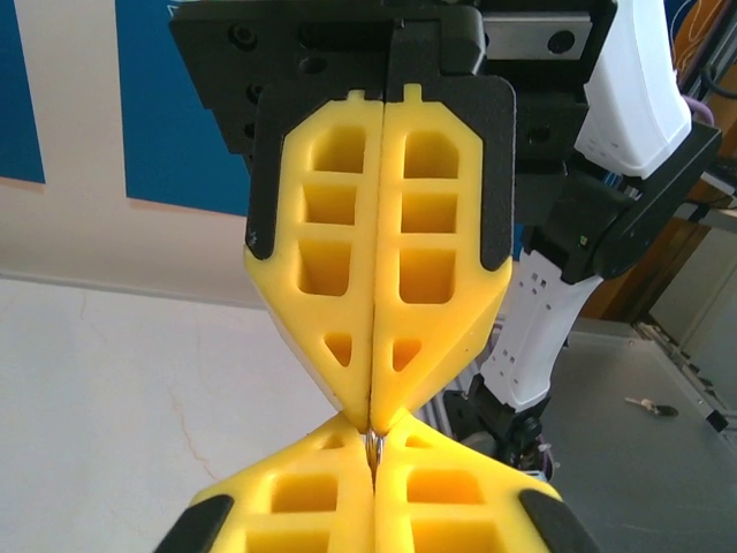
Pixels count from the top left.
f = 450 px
Query: What is the depth value of the point at (x=494, y=273)? Report lengths in mm.
Result: The point at (x=494, y=273) is at a depth of 82mm.
Query: the point at (x=63, y=527) vs the point at (x=476, y=407), which is further away
Result: Out of the point at (x=63, y=527) and the point at (x=476, y=407), the one further from the camera is the point at (x=476, y=407).
Query: How far do you reckon the point at (x=63, y=527) is from the point at (x=249, y=351)? Report lengths in mm.
Result: Straight-line distance, the point at (x=63, y=527) to the point at (x=249, y=351): 291mm.
Query: Work out how much farther the point at (x=616, y=398) lies from the camera than the point at (x=249, y=351) does. Report lengths in mm.
Result: Taking the point at (x=249, y=351) as the reference, the point at (x=616, y=398) is farther away by 118mm.
Query: Could you estimate how far the point at (x=44, y=472) is from the camera? Report lengths in mm.
Result: In camera coordinates, the point at (x=44, y=472) has a depth of 461mm.
